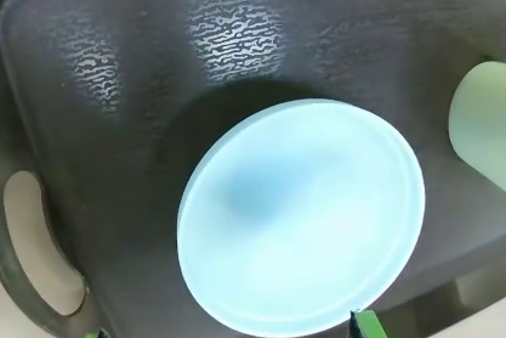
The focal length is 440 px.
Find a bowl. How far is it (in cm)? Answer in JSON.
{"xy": [301, 217], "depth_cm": 18.0}
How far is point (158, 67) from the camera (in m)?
0.201
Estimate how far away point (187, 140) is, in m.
0.216
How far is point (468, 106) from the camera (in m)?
0.218
